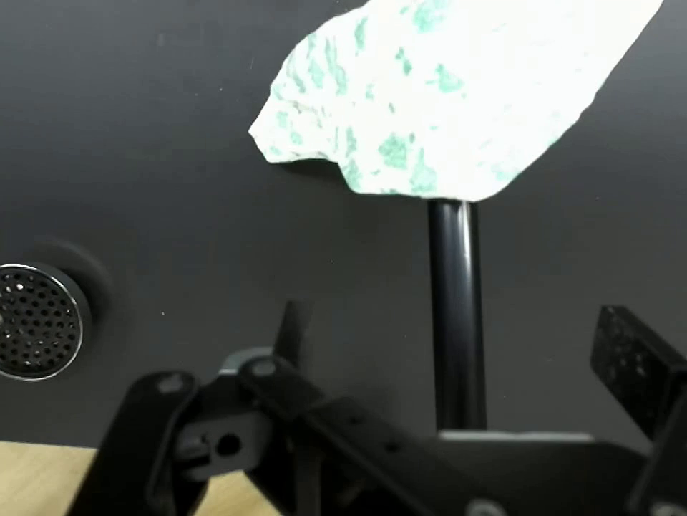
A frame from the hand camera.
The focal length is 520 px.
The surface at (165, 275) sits 42 centimetres from the camera.
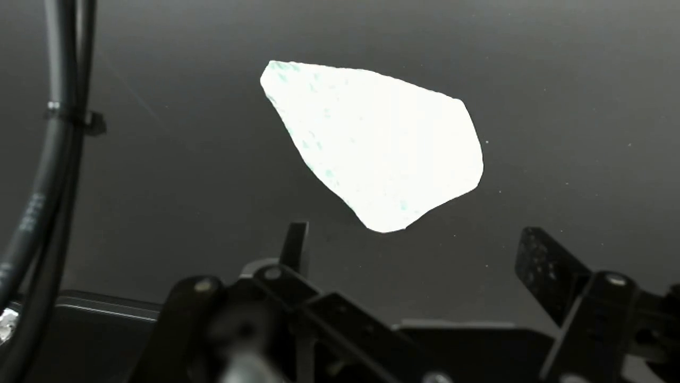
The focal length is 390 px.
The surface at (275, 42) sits 41 centimetres from the camera.
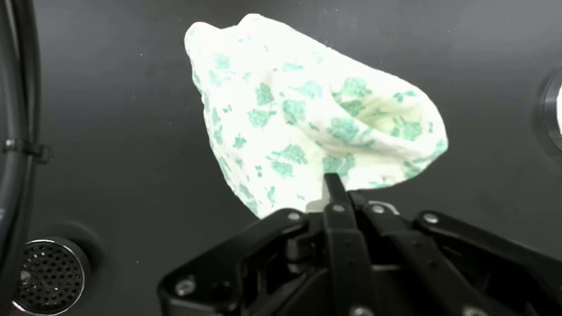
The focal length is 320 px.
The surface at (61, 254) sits 37 centimetres from the camera.
